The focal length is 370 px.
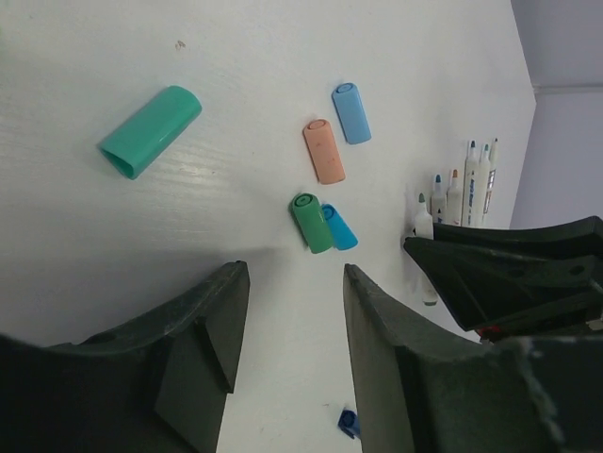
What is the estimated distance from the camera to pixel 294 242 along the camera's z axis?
0.180m

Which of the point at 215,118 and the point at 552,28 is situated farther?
the point at 552,28

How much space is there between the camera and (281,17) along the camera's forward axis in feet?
0.480

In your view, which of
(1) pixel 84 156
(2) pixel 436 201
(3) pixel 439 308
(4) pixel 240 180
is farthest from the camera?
(3) pixel 439 308

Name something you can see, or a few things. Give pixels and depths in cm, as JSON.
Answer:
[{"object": "light blue cap", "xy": [350, 112], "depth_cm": 18.6}, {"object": "green cap", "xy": [311, 224], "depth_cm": 17.4}, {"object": "orange cap", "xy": [324, 151], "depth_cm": 17.3}, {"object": "teal cap", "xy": [151, 131], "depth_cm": 10.5}]

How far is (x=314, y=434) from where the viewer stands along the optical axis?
0.234m

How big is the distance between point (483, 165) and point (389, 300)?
1.284ft

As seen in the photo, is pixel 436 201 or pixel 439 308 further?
pixel 439 308

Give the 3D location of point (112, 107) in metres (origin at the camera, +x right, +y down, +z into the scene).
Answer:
(-0.054, -0.034, 0.103)

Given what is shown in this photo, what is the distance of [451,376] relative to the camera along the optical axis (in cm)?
4.5

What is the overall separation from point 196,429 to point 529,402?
0.079 m

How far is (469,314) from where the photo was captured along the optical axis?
0.267 metres

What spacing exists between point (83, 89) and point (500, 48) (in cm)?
45.8

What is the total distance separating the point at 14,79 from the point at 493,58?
44.3 cm

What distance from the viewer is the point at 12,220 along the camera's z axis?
0.293 feet

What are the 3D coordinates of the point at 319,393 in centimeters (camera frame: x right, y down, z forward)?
(0.9, 10.2, 23.0)

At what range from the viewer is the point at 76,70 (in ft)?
0.309

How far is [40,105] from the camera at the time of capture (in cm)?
8.9
